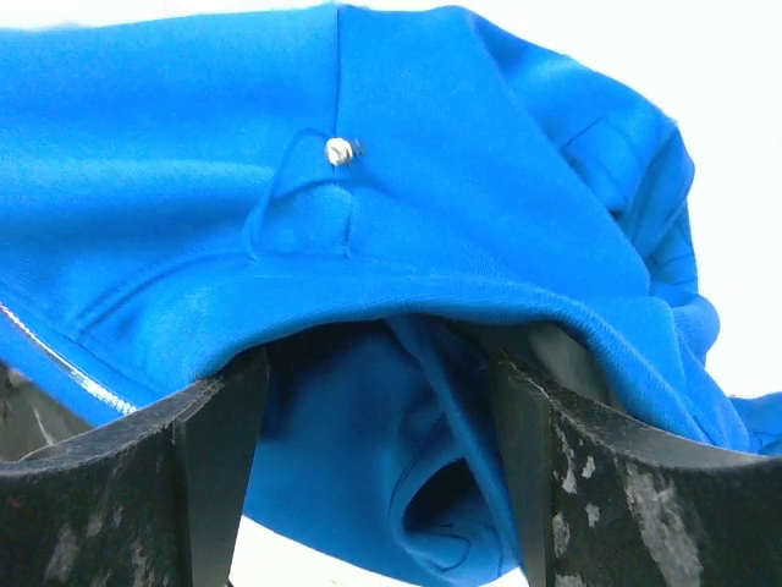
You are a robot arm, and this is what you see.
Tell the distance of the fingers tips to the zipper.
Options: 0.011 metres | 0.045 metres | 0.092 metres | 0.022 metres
0.092 metres
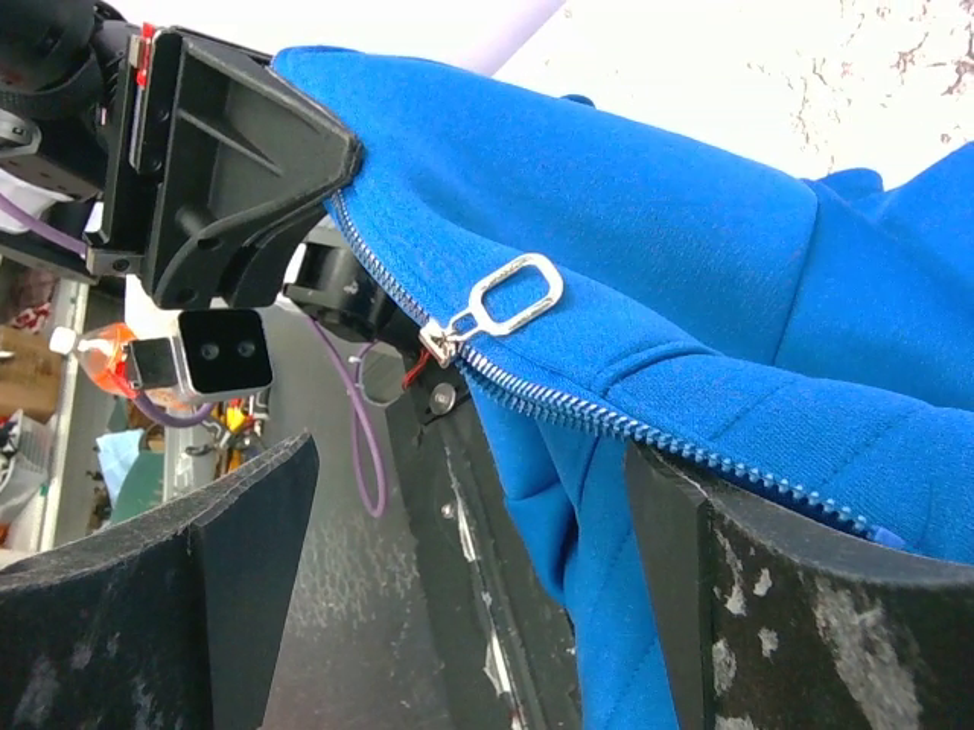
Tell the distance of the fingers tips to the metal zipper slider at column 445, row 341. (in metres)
0.027 metres
